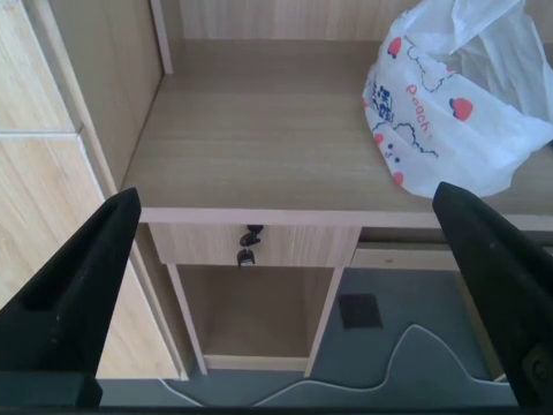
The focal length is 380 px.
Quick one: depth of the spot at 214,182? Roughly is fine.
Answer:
Roughly 48 centimetres.
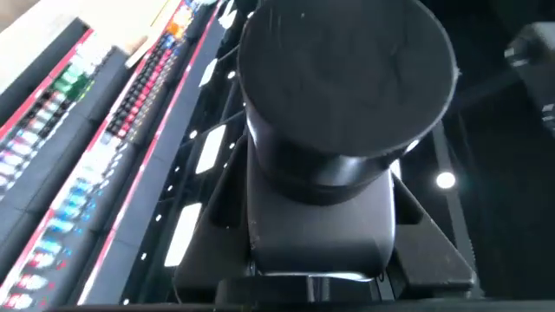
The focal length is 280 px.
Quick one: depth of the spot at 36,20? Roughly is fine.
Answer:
Roughly 48 centimetres.
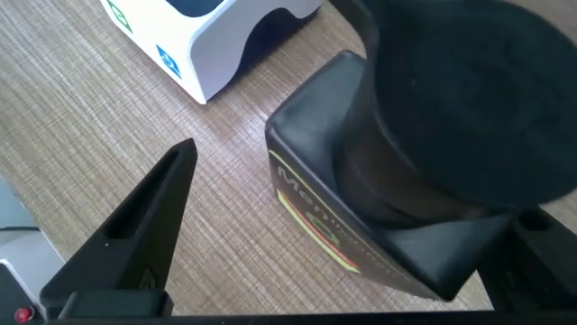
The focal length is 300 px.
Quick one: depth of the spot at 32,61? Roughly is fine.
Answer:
Roughly 19 centimetres.
